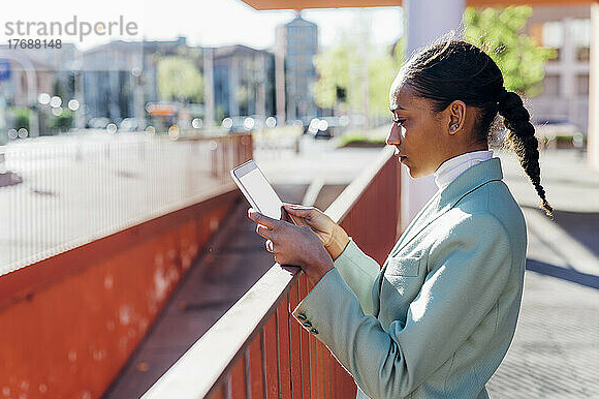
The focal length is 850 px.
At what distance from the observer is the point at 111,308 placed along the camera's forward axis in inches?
452

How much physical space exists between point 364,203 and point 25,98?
6825 centimetres

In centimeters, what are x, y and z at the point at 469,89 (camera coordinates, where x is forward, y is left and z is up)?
(180, -36, 23)

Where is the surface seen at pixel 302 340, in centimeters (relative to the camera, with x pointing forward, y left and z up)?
(272, -1, -45)

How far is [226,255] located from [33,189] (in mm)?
6723

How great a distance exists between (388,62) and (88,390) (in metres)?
49.0

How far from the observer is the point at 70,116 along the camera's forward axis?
5838 centimetres

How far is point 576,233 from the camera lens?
11422mm

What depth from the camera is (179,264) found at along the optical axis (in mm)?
14922

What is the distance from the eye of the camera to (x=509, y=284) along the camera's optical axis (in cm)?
168

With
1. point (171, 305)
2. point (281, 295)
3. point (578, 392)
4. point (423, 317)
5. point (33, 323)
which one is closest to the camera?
point (423, 317)

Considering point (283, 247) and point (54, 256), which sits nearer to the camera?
point (283, 247)

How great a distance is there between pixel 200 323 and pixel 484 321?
37.9ft

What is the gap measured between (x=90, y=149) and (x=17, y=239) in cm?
315

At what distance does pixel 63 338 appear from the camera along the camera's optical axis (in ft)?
32.4

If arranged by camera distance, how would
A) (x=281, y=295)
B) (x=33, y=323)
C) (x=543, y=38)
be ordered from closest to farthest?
(x=281, y=295) → (x=33, y=323) → (x=543, y=38)

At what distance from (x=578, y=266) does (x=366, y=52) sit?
45.0 m

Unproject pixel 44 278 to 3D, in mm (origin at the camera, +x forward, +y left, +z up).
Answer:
(9304, 2803, -870)

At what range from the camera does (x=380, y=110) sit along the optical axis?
63094 millimetres

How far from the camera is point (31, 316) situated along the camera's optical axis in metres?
9.06

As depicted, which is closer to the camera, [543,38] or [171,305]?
[171,305]

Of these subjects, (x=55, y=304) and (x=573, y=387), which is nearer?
(x=573, y=387)

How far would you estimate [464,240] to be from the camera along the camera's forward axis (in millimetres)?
1606
